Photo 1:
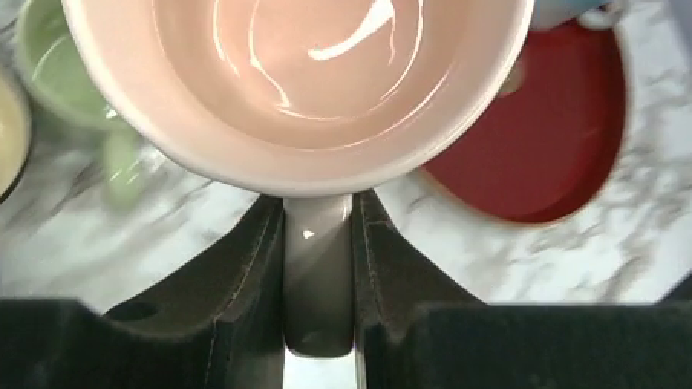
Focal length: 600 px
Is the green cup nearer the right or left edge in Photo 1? left
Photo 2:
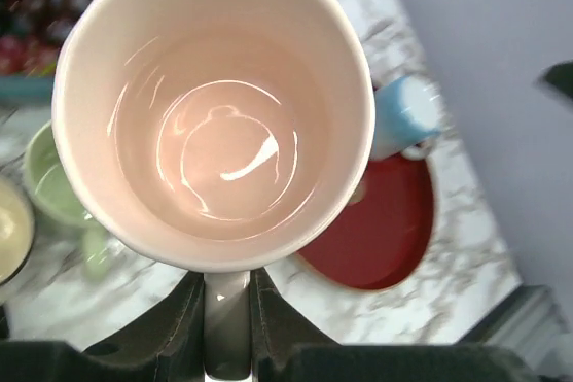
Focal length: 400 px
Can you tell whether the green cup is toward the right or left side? left
